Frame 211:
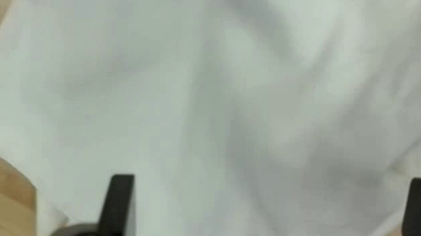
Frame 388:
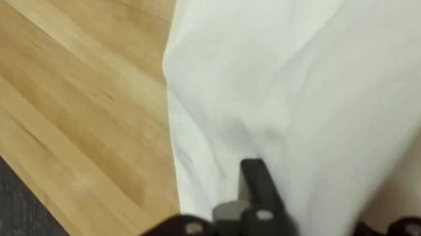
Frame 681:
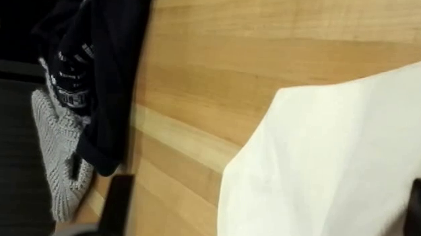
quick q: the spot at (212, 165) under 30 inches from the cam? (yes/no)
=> Yes.
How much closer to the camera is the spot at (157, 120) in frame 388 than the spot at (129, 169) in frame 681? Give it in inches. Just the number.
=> 7.3
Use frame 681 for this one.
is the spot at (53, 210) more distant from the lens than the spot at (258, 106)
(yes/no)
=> Yes.
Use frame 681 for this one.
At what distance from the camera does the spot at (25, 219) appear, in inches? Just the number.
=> 39.1
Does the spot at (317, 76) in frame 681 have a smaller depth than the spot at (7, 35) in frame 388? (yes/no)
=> Yes.
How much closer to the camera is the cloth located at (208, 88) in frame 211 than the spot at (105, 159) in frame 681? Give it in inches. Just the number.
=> 9.7
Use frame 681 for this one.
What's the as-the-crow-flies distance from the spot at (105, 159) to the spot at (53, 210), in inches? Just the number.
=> 9.2
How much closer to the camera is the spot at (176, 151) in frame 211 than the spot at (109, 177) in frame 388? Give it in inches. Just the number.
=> 4.9
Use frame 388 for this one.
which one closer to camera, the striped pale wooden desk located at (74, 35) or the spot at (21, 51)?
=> striped pale wooden desk located at (74, 35)
